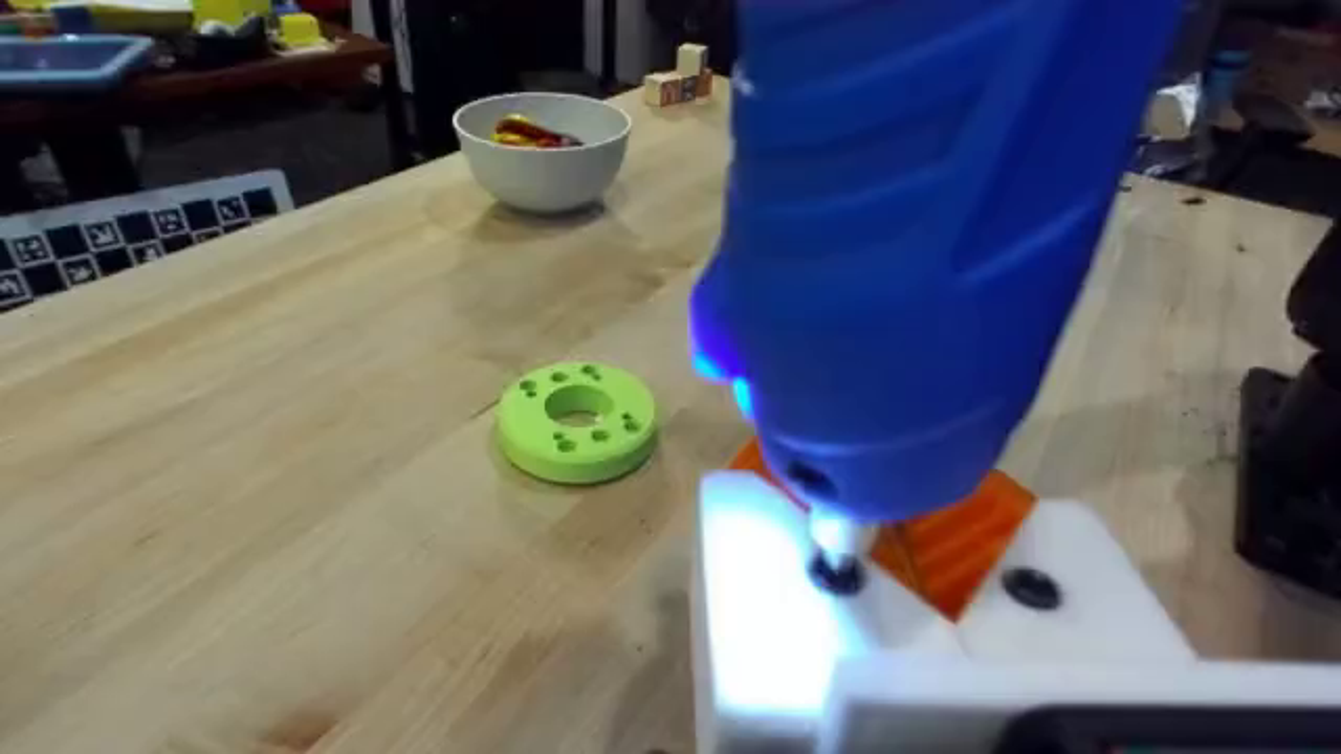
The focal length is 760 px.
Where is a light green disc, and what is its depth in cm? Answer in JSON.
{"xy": [575, 409], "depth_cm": 44.1}
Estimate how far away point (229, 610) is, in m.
0.330
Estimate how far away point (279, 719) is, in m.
0.293
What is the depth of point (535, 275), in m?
0.583
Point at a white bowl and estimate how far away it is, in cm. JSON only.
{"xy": [556, 179], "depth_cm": 61.6}
